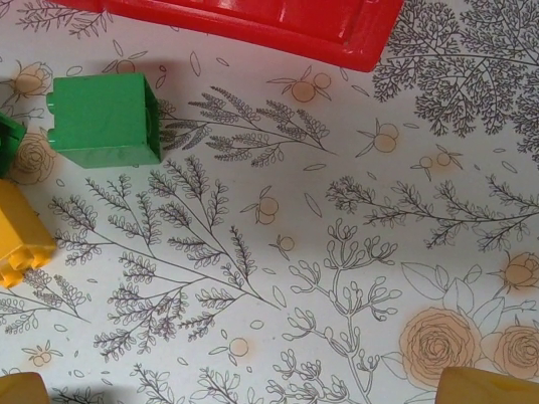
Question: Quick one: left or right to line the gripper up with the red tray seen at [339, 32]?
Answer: Right

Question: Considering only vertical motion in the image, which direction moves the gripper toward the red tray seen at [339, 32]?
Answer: Up

